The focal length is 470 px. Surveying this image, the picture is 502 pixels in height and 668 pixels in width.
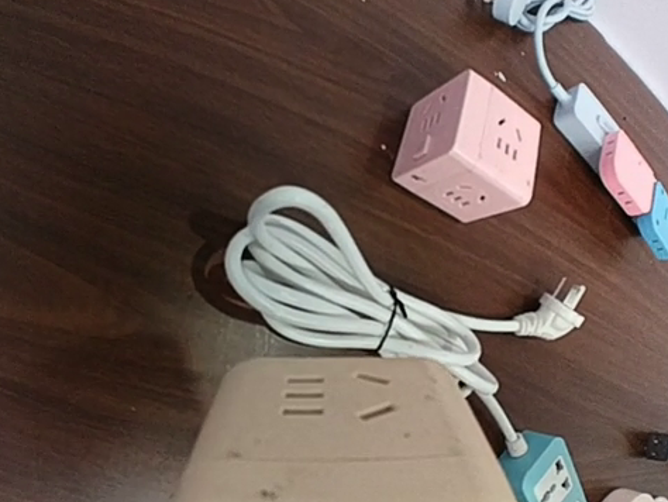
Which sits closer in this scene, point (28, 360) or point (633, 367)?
point (28, 360)

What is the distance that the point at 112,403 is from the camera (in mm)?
193

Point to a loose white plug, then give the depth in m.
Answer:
[551, 313], 0.298 m

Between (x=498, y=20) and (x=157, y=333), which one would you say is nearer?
(x=157, y=333)

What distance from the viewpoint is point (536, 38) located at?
1.116ft

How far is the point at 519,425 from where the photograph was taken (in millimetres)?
299

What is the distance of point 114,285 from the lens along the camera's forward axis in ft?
0.66

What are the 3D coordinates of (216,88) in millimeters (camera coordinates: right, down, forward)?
(-62, -87, 238)

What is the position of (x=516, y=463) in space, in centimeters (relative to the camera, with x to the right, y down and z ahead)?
(11.9, 13.7, 27.2)

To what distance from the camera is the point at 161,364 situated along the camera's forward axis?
0.21m

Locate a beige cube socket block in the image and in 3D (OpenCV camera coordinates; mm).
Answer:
(347, 491), at (2, 35, 63)

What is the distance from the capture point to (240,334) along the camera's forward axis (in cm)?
22.5

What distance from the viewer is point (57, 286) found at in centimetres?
19.0

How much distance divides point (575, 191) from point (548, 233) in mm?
61

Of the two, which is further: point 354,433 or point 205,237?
point 205,237

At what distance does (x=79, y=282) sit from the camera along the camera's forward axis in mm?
195

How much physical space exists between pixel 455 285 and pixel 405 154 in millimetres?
87

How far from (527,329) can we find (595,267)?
124mm

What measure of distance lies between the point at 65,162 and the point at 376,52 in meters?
0.20
